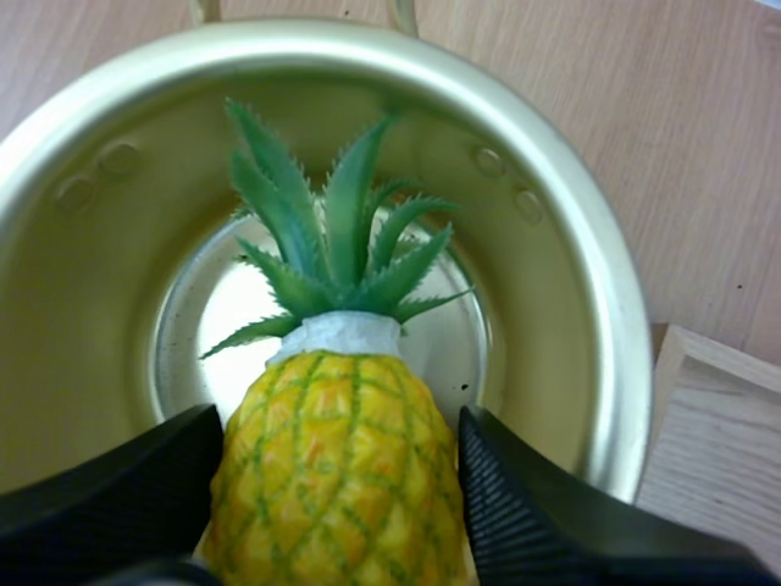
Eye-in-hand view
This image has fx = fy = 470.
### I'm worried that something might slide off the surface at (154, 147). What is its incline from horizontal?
about 78 degrees

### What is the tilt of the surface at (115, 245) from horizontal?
about 79 degrees

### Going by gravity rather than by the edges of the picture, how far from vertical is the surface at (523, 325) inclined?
about 7 degrees

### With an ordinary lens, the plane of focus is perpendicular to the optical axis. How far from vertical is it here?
about 83 degrees

